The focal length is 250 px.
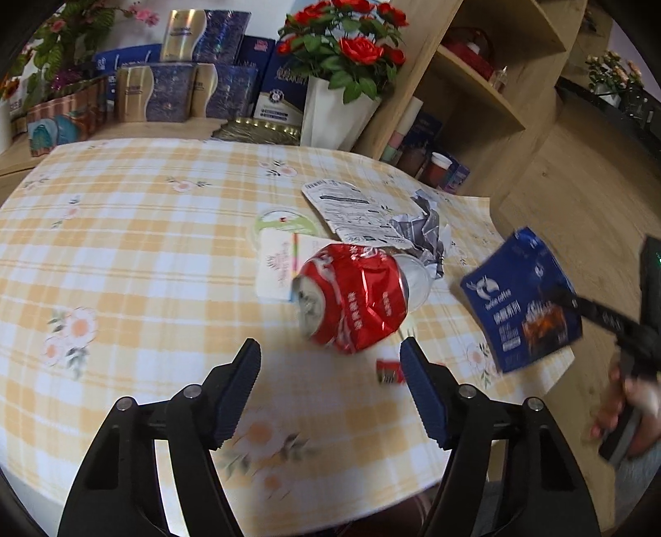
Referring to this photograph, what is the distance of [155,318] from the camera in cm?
17.2

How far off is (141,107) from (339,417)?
779 mm

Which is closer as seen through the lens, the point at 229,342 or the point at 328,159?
the point at 229,342

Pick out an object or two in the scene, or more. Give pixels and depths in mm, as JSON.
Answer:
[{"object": "wooden shelf", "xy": [475, 83], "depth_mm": 418}, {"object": "blue coffee packet", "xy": [523, 298], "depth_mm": 230}, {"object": "white printed wrapper", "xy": [351, 211], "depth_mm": 333}, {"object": "crushed red can", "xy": [355, 298], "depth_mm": 192}, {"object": "white pot", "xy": [335, 112], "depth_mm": 462}, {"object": "small red wrapper", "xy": [388, 370], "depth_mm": 221}]

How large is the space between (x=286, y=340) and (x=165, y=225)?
0.184m

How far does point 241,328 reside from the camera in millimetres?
199

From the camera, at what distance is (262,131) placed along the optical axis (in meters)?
0.580

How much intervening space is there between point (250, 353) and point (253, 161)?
1.254 ft

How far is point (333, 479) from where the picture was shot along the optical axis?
14.0 cm

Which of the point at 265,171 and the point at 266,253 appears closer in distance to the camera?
the point at 266,253

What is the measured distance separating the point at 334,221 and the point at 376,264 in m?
0.114

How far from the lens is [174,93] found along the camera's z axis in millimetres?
424

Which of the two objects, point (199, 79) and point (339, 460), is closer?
point (339, 460)

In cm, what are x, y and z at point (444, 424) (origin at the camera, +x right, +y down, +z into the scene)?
(3.5, 4.6, 6.2)

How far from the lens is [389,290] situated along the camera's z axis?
204 mm

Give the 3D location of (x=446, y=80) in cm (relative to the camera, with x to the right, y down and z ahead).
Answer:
(40.8, -67.1, 61.7)

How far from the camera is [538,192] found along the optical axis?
0.583 m

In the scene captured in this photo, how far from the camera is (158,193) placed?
0.867 feet
